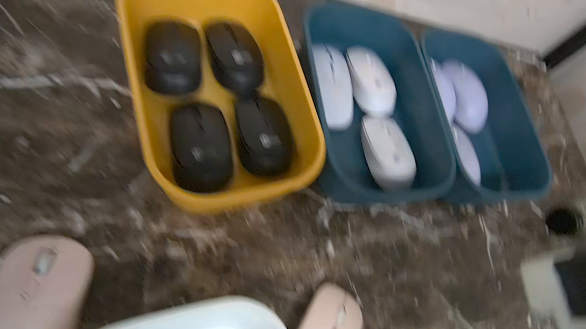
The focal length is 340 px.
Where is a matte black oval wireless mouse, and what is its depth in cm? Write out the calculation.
Position in the image: (232, 47)
Endpoints: (228, 22), (245, 97)
Apparent size = √((245 − 228)² + (97 − 22)²) = 77 px
Physical size ≈ 8.8 cm
Depth = focal length × physical size / apparent size = 340 × 8.8 / 77 = 38.9 cm
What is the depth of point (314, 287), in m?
0.34
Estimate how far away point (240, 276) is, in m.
0.32
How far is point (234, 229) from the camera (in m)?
0.34
